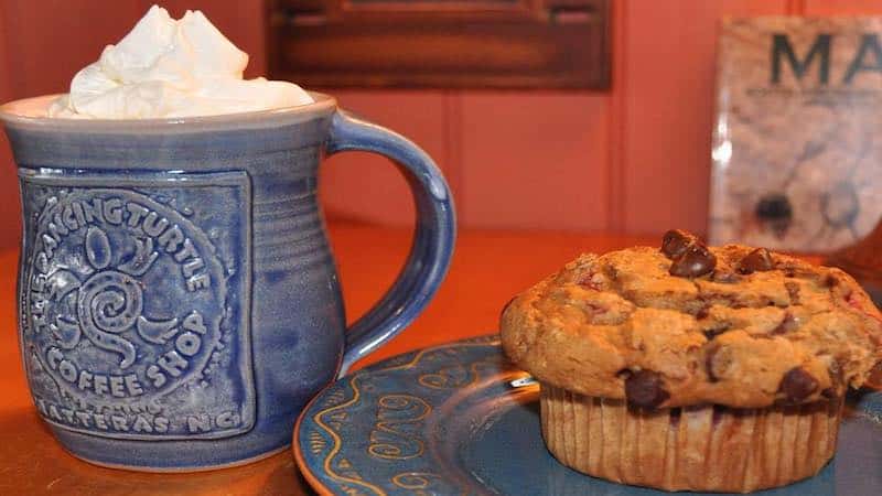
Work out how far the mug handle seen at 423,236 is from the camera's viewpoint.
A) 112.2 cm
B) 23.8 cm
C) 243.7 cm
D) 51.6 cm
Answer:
D)
